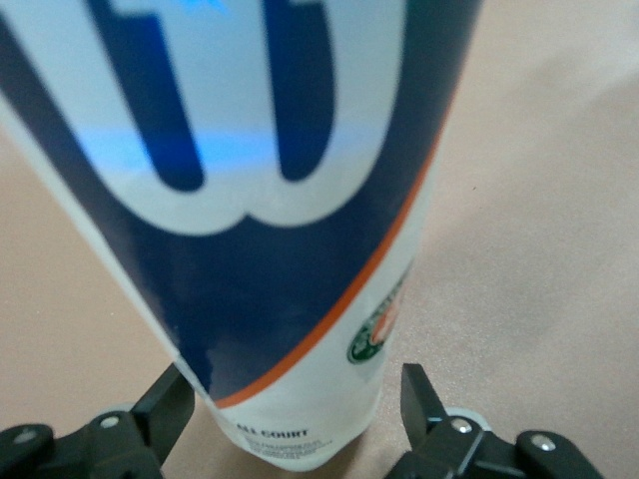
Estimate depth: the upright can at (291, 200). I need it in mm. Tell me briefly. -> I'd say 71 mm.
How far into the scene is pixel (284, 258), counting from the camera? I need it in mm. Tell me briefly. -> Its depth is about 76 mm.
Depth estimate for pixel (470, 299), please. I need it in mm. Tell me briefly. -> Roughly 228 mm.
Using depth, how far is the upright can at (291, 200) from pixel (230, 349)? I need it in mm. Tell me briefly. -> roughly 39 mm
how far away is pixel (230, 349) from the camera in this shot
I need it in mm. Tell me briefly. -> About 88 mm.
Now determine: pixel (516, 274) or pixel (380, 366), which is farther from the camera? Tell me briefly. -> Farther: pixel (516, 274)
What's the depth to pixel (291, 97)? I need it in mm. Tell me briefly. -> Maybe 63 mm.
